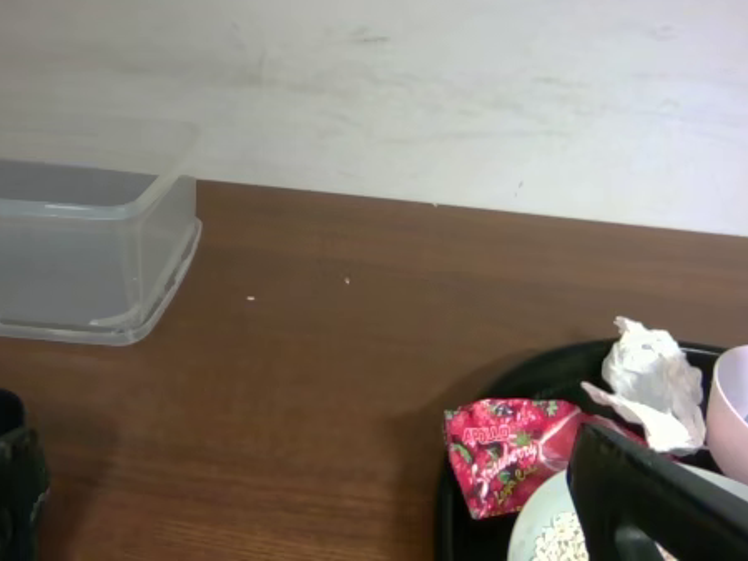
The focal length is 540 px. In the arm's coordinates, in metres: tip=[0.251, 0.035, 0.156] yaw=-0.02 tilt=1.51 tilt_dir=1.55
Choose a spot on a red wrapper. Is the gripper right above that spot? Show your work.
Red wrapper: at (512, 435)
Where the gripper would land: below the picture
Offset right in the picture ≈ 0.120 m
Offset up in the picture ≈ 0.147 m
Picture right, in the arm's axes = (cos(yaw), sin(yaw)) = (cos(-0.02), sin(-0.02)) = (1.000, -0.020)
Picture up, in the arm's axes = (-sin(yaw), cos(yaw)) = (0.020, 1.000)
Move = offset right × picture right + offset up × picture up = 0.120 × (1.000, -0.020) + 0.147 × (0.020, 1.000) = (0.123, 0.145) m
New position = tip + move = (0.251, 0.035) + (0.123, 0.145) = (0.374, 0.180) m
Length of the move = √(0.123² + 0.145²) = 0.190 m
Lined up (within 0.02 m)? 0.190 ≥ 0.02, so no
